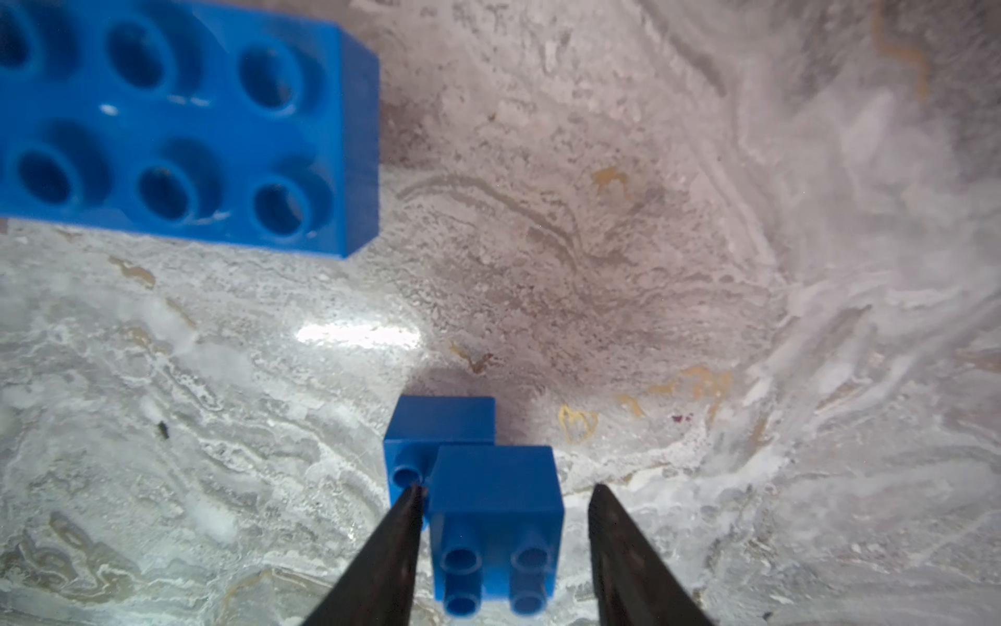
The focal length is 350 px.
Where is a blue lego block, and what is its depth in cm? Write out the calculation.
Position in the image: (495, 501)
Endpoints: (430, 531), (561, 531)
Apparent size = 561 - 430 = 131 px
True size ≈ 2.9 cm
Depth = focal length · true size / apparent size = 350 · 2.9 / 131 = 7.7 cm
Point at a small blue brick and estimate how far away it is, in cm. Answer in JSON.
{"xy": [432, 422], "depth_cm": 10.4}
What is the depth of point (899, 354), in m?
0.115
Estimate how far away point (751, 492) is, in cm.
13.6
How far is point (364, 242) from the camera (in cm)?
6.7
